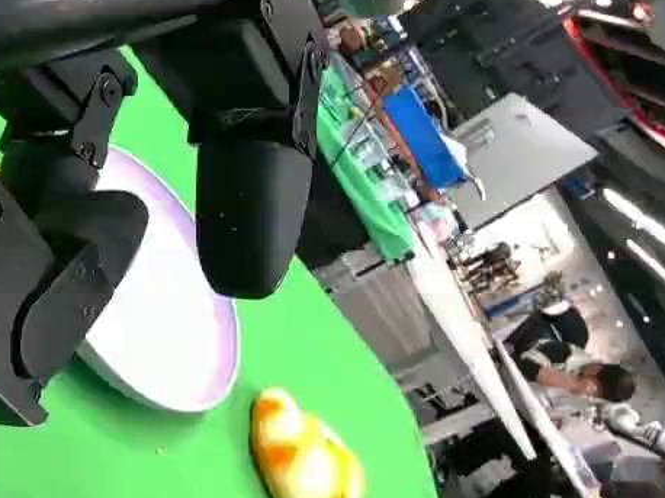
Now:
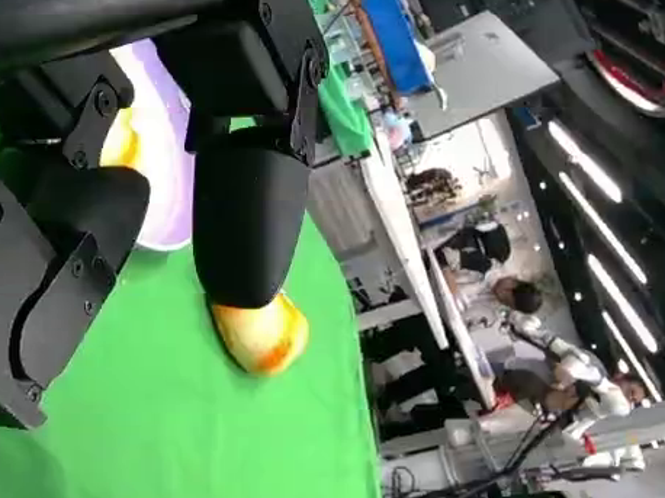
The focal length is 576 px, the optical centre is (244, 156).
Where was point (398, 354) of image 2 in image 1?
[486, 465]
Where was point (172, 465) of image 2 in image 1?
out of view
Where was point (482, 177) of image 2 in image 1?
[543, 254]
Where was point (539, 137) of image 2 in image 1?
[596, 205]
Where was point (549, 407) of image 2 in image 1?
out of view
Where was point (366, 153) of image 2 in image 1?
[410, 254]
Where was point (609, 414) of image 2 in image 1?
out of view
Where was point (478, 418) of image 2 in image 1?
out of view
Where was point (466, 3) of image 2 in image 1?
[491, 85]
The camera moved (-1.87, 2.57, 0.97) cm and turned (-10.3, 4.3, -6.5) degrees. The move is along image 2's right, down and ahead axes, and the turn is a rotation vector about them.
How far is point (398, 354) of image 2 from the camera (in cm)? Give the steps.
Same point in image 1: (486, 465)
Lens distortion: too large to triangulate
Estimated depth ~ 367.4 cm
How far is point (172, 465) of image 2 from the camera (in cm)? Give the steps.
Same point in image 1: out of view, so can't triangulate
Estimated depth ~ 30.1 cm
